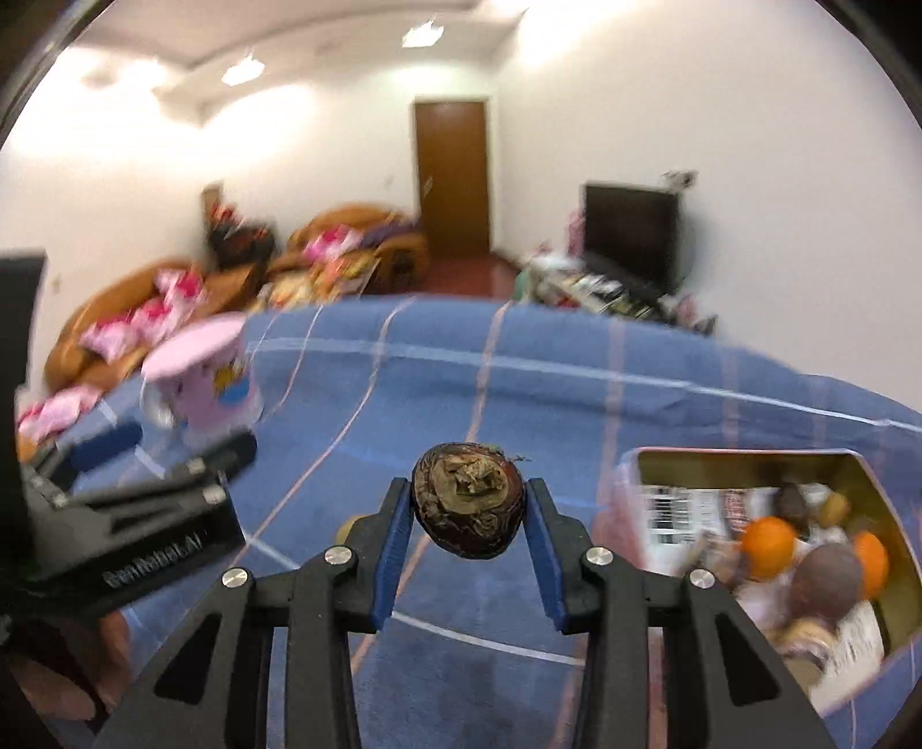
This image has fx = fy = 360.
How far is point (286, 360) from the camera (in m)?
0.315
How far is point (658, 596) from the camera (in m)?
0.062
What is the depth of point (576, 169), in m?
1.951
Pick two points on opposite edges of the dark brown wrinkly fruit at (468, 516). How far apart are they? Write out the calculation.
True span ≈ 3.8 cm
Edge pixels: (468, 442), (468, 559)
Apparent span = 559 − 442 = 117 px
